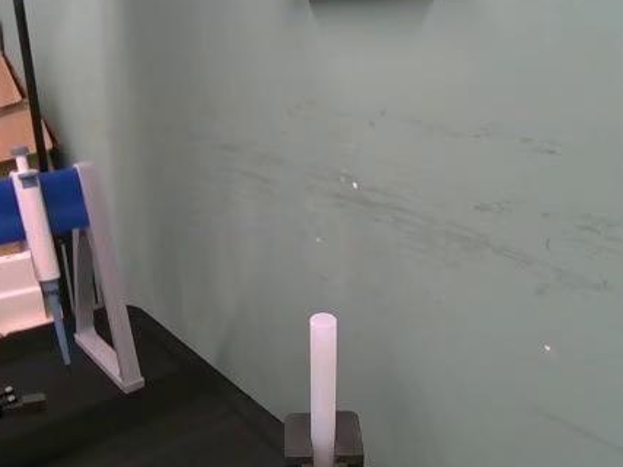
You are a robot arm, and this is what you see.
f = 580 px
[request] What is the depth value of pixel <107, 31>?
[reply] Pixel <107, 31> lies at roughly 140.5 centimetres from the camera.
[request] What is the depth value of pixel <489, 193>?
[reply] Pixel <489, 193> lies at roughly 70.1 centimetres from the camera.
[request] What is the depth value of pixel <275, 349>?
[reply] Pixel <275, 349> lies at roughly 115.0 centimetres from the camera.
